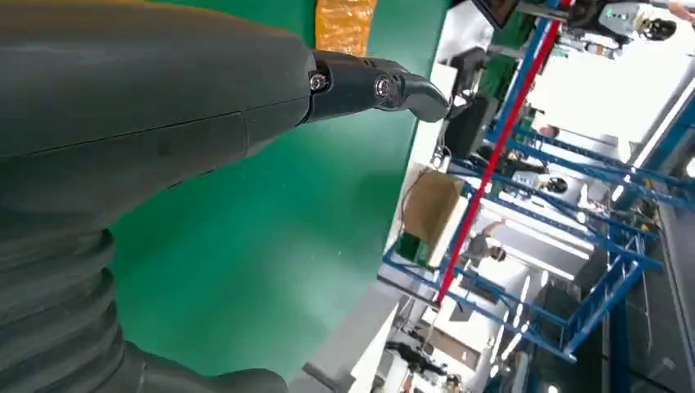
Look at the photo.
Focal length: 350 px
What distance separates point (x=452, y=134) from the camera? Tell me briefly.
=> Roughly 1144 mm from the viewpoint.
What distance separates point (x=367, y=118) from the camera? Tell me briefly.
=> Roughly 624 mm from the viewpoint.
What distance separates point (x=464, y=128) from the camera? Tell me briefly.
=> Roughly 1138 mm from the viewpoint.
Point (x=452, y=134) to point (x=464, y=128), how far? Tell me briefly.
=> The distance is about 40 mm.
